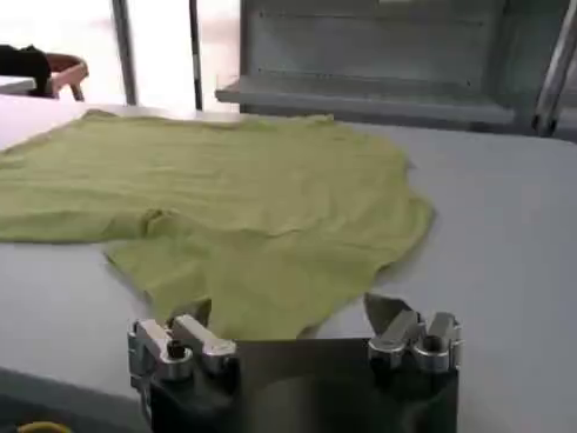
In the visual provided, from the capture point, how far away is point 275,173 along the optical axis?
455mm

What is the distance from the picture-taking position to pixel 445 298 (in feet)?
0.875

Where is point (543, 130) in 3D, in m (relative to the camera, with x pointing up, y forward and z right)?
(0.224, 1.020, 0.663)

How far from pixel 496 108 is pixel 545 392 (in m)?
1.122

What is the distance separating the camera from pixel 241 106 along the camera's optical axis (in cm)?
160.1

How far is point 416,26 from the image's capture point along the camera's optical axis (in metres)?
1.380

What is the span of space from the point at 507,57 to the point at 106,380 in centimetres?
148.5

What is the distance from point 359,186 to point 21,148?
43.8 cm

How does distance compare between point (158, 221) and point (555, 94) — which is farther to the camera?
point (555, 94)

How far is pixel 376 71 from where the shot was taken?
1.475 metres

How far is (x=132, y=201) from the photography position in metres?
0.374

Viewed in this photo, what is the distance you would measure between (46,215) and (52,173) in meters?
0.136

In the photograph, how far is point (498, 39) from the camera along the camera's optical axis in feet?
4.359

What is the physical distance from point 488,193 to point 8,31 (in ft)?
8.135

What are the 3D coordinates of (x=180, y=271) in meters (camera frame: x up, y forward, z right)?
(-0.039, 0.276, -0.077)

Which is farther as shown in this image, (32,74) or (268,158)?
(32,74)

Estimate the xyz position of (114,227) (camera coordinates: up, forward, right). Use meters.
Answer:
(-0.009, 0.319, -0.144)

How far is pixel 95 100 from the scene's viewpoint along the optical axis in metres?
2.058

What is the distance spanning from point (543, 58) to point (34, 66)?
6.586ft

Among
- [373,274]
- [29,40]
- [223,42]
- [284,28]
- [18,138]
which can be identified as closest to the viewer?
[373,274]

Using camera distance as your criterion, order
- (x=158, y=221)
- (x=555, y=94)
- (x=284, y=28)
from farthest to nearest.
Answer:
(x=284, y=28) > (x=555, y=94) > (x=158, y=221)

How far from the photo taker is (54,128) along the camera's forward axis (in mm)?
593

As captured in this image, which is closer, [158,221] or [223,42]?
[158,221]
